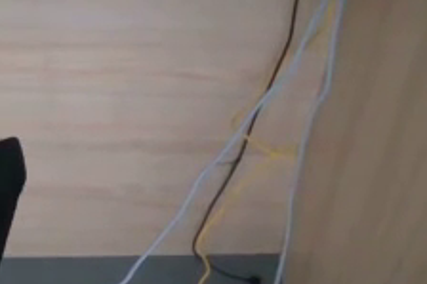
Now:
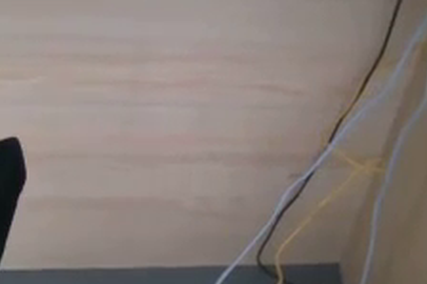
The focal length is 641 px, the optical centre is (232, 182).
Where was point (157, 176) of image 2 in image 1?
[82, 162]
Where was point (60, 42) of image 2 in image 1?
out of view
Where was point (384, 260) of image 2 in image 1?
[308, 248]
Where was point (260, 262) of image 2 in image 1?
[195, 251]
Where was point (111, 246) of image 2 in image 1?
[46, 233]
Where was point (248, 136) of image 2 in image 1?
[168, 122]
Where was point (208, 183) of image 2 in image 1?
[135, 170]
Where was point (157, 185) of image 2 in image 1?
[83, 172]
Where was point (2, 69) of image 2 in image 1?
out of view
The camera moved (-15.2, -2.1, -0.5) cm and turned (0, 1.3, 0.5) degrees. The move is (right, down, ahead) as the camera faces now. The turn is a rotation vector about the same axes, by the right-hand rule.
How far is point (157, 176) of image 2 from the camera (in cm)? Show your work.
Match in image 1: (82, 162)
Lens distortion: small
With the camera's turn undone = (82, 162) rotated by (0, -1.3, -0.5) degrees = (66, 163)
Disparity in x = 66 - 157 = -91 px
Pixels from centre = 66 - 232 = -166 px
Depth = (focal length * move right - pixels from centre * move ahead) / disparity = (641 * (-15.2) - (-166) * (-0.5)) / (-91) = (-9743.2 - 83) / (-91) = -9826.2 / (-91) = 108.0 cm
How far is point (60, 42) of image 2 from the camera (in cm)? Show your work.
Match in image 1: out of view, so can't triangulate
Depth by eye ≈ 86.8 cm
